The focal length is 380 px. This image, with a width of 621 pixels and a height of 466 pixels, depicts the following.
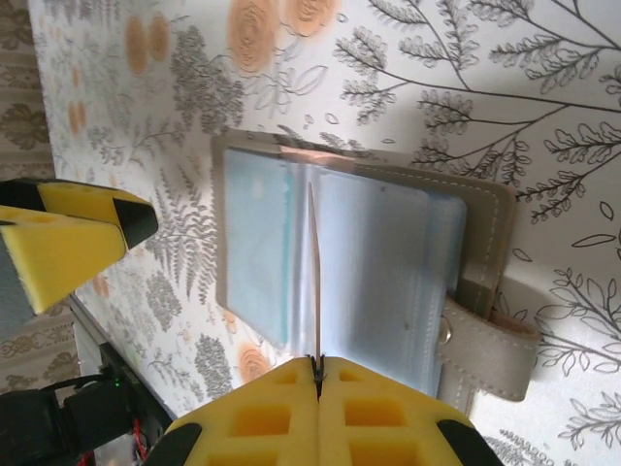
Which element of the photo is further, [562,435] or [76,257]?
[76,257]

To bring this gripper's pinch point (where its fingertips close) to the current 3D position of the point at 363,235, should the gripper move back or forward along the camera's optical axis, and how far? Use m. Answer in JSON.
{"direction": "forward", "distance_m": 0.045}

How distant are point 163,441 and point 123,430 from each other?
1.444 ft

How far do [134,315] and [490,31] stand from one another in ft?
1.318

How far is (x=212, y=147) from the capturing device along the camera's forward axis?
0.223 meters

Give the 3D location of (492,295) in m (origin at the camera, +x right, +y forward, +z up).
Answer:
(0.055, 0.116, -0.019)

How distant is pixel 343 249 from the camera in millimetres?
148

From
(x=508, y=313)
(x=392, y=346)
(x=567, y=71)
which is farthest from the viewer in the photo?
(x=392, y=346)

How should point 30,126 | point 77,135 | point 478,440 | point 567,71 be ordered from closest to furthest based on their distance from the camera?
point 478,440 → point 567,71 → point 77,135 → point 30,126

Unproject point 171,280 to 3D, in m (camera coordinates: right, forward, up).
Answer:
(-0.114, 0.304, -0.038)

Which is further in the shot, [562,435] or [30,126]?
[30,126]

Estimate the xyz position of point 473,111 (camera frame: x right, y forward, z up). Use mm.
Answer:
(48, 113, 37)

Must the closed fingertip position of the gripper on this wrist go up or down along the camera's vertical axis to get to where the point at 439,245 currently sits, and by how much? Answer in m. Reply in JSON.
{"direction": "up", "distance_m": 0.032}

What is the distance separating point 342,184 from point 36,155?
0.640 m

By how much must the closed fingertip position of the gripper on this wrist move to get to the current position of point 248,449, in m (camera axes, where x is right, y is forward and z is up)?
(-0.011, -0.036, 0.003)

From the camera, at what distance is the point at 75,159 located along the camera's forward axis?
460 mm

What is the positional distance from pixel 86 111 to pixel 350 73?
361 millimetres

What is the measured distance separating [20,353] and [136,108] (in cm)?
56.9

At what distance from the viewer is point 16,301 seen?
138 millimetres

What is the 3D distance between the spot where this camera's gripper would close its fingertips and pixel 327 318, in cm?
6.9

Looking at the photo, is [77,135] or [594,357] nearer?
[594,357]

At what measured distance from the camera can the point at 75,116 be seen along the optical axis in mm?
427

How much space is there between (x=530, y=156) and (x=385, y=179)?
0.045 meters

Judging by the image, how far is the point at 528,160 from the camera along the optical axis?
10.5 cm

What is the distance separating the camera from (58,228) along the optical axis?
0.142 meters

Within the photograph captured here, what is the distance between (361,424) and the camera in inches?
2.78

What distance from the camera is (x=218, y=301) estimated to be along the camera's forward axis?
9.42 inches
